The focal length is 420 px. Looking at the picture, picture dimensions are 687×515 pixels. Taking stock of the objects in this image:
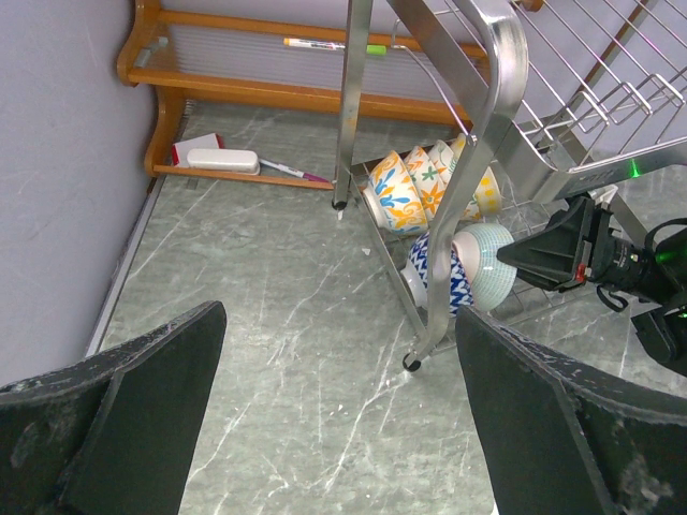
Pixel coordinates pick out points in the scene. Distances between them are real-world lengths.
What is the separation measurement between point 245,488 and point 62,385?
469 millimetres

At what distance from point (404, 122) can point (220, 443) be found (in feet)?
1.909

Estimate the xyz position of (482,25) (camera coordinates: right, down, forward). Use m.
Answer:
(0.071, -0.119, 0.211)

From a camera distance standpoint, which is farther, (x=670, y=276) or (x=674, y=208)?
(x=674, y=208)

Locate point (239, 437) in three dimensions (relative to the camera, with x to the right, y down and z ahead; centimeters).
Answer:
(-12.1, 20.9, 49.4)

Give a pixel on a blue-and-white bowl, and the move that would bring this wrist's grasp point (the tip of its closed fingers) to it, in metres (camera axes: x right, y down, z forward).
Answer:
[459, 287], offset (0.127, 0.010, 0.307)

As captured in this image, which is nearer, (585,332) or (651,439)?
(651,439)

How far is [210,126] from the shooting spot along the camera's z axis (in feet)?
2.324

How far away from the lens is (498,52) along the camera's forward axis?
0.210m

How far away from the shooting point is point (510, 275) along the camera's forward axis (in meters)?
0.475

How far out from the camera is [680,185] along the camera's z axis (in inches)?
28.78

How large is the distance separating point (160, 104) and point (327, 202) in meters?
0.303

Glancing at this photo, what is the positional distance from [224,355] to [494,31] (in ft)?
1.521

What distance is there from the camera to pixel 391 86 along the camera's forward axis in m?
0.661

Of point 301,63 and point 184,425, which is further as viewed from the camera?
point 301,63

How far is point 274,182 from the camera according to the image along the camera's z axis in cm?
64.8

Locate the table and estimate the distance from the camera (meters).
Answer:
(338,429), 0.506 meters

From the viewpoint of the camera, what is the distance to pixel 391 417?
1.693 ft

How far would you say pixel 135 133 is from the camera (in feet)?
1.991
